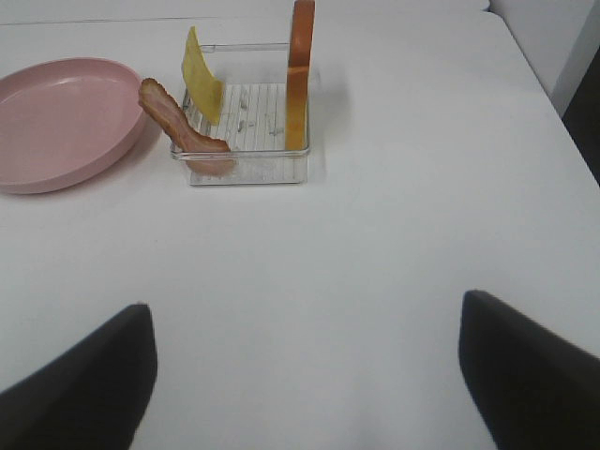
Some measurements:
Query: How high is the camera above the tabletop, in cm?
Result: It's 34.7 cm up.
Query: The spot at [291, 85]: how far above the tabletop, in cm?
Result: It's 8.8 cm up.
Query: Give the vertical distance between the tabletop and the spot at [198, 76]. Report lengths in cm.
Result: It's 4.7 cm up.
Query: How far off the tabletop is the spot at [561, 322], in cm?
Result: Its height is 0.0 cm.
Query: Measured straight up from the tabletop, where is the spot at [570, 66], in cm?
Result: It's 3.8 cm up.
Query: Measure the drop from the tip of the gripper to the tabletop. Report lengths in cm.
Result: The drop is 23.5 cm.
